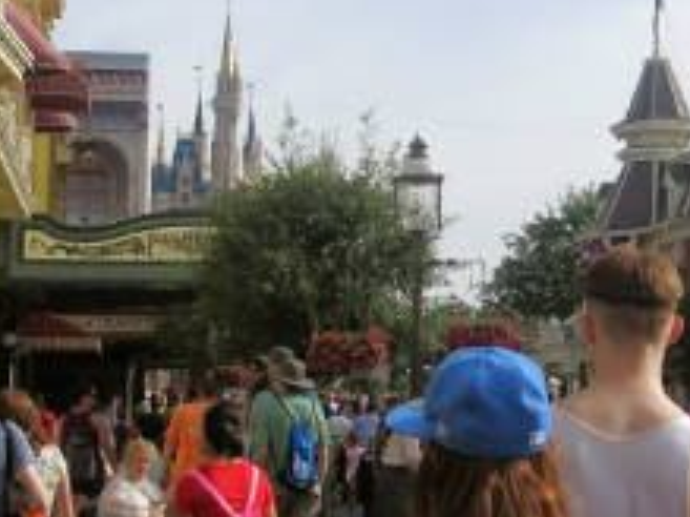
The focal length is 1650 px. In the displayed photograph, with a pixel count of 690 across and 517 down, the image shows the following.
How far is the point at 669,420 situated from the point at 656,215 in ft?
217

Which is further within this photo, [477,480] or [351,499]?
[351,499]

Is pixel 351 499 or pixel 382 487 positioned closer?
pixel 382 487

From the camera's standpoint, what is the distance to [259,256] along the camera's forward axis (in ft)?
87.6

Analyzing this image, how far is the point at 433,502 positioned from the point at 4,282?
23815 millimetres

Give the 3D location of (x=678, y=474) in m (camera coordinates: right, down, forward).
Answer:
(0.75, 0.49, 3.67)

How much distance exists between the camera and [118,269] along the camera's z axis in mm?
27161

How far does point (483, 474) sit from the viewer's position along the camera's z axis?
9.22 ft

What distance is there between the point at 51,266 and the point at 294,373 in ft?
46.5

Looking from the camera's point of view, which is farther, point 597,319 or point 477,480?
point 597,319

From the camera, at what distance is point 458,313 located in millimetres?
36366

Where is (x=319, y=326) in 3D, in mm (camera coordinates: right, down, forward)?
(-383, 1112, 27624)

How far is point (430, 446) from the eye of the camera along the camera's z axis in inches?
114

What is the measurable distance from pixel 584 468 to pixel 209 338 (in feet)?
81.1

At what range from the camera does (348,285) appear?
91.0ft

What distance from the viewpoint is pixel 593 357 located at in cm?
391

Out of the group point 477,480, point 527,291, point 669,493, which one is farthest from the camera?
point 527,291

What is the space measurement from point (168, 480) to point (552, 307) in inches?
2338

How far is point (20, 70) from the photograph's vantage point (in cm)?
1613

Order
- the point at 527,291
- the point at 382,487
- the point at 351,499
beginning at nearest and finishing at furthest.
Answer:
the point at 382,487, the point at 351,499, the point at 527,291

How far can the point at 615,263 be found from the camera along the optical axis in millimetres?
3893

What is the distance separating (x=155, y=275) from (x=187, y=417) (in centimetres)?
1643

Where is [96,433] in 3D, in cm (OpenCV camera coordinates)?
(-268, 191, 1880)
